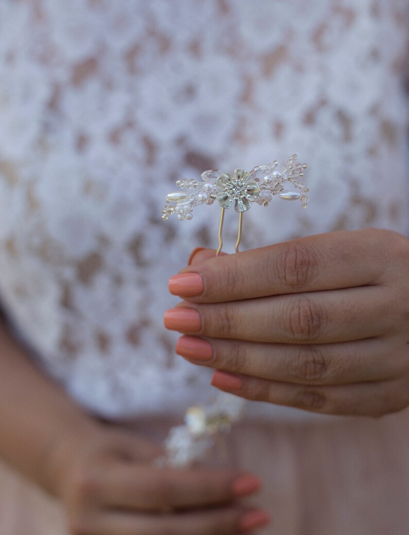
### Checking: how far is the gold wire at (220,232) from my camera right now?
Options: 62.0 centimetres | 37.0 centimetres | 13.2 centimetres | 22.1 centimetres
22.1 centimetres

